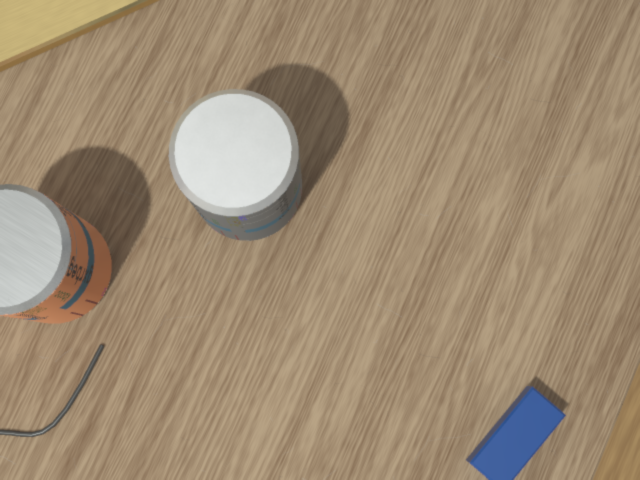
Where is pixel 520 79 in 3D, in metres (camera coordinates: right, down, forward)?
(0.139, -0.112, 0.638)

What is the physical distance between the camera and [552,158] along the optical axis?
630 millimetres

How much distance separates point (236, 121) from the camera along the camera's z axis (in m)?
0.521

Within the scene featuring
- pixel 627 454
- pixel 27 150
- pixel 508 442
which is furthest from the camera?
pixel 627 454

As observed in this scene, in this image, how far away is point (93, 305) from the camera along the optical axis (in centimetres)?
60.6

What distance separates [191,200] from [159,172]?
0.119 m

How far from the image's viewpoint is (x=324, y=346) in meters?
0.612

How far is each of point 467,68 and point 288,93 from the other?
0.126m

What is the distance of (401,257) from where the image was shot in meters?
0.621

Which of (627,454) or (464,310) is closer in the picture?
(464,310)

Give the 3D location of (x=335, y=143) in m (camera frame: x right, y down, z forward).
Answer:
(0.011, -0.066, 0.632)

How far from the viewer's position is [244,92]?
1.722ft

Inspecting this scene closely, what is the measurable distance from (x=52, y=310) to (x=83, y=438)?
0.107m

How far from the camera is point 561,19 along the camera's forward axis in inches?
25.35

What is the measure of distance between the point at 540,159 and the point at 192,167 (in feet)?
0.822

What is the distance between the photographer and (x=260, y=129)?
0.520m

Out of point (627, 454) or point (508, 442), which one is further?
point (627, 454)

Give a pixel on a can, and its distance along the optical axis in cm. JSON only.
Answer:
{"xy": [48, 259], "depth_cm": 51.0}
